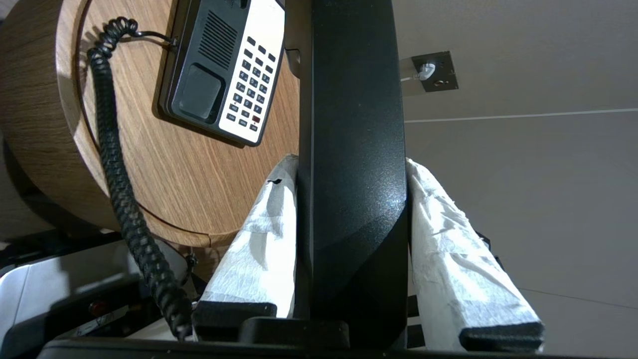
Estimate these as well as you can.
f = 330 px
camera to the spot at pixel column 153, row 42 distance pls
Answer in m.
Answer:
approximately 0.358 metres
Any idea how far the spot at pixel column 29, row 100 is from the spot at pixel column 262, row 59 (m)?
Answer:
approximately 0.260 metres
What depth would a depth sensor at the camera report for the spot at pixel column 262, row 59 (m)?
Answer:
approximately 0.448 metres
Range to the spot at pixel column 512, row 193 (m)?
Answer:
approximately 0.897 metres
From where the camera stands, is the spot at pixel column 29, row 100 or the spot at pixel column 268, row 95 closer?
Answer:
the spot at pixel column 29, row 100
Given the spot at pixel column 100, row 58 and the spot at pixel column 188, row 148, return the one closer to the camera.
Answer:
the spot at pixel column 100, row 58
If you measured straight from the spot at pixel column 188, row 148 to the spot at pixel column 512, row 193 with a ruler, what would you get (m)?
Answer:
approximately 0.856 metres
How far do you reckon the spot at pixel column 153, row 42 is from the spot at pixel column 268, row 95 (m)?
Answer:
approximately 0.160 metres
